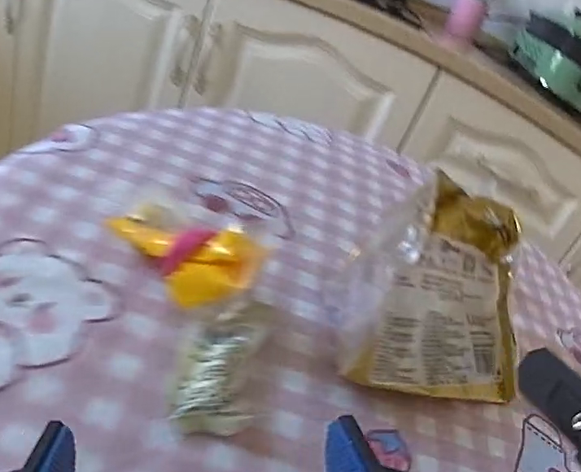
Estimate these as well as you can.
From where this photo was taken, how far away is the spot at (503, 323)?
Answer: Somewhere near 279 millimetres.
I'd like the distance from the camera to the spot at (486, 168).
Answer: Around 871 millimetres.
For this image, determine the depth of the spot at (230, 54).
Answer: That's 865 millimetres.
Which one is closer to the lens, the spot at (206, 203) or the spot at (436, 21), in this image?
Answer: The spot at (206, 203) is closest.
How far away from the viewer does the spot at (530, 274) sit?
Answer: 411 millimetres.
does the spot at (339, 204) exceed 600 millimetres in distance from the camera
(yes/no)
Answer: no
If you stretched a string from the spot at (530, 274) straight to the spot at (503, 323), how long would it be?
Answer: Looks like 159 millimetres.
